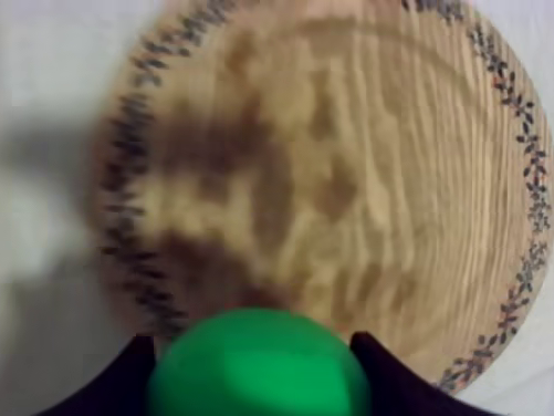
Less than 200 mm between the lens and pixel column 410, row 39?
No
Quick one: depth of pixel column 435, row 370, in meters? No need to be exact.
0.28
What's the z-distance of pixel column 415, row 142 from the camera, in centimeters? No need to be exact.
27
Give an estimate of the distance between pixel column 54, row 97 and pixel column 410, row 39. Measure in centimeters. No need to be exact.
24
